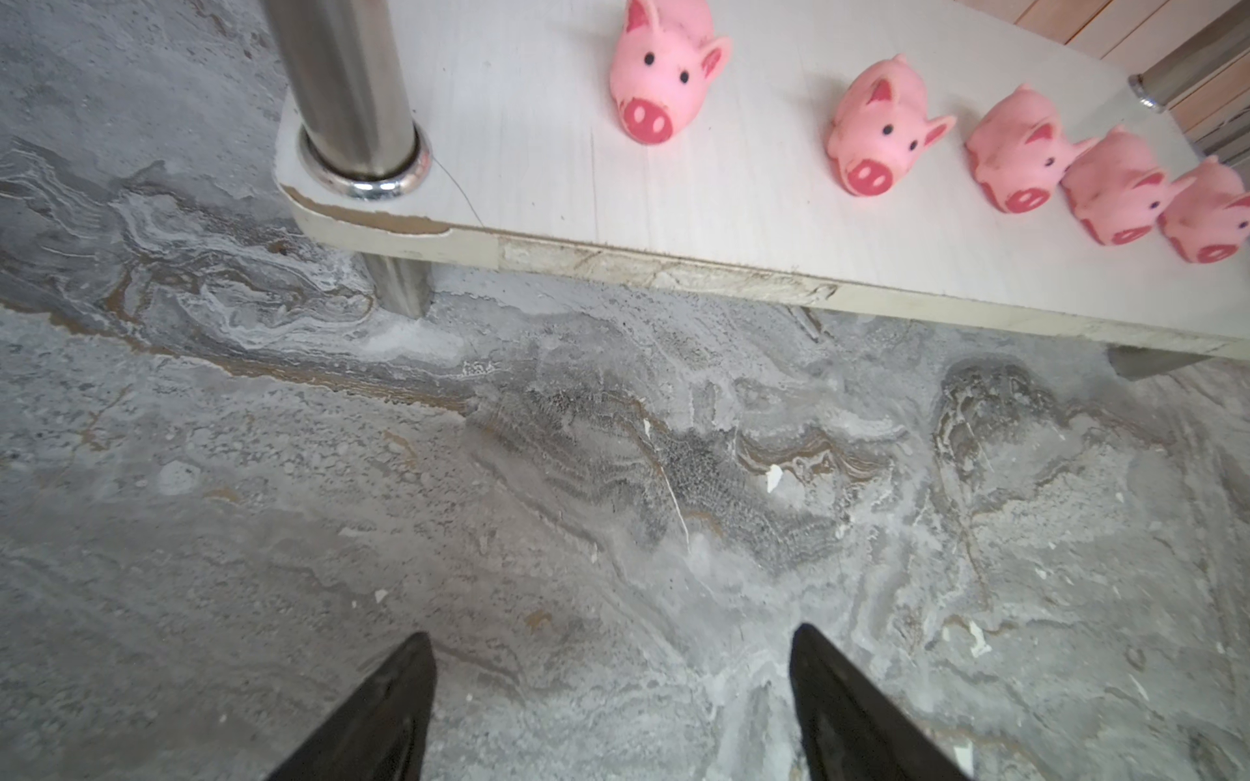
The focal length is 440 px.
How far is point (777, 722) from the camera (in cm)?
16.2
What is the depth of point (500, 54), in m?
0.139
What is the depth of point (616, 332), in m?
0.195
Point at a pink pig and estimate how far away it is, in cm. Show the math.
Pixel: (670, 55)
Edge pixels: (615, 56), (711, 81)
Size in pixels = √((711 - 615)² + (81 - 56)²) = 99 px
Real size ≈ 3.0 cm
Depth = focal length · real size / size in pixels = 440 · 3.0 / 99 = 13.3 cm
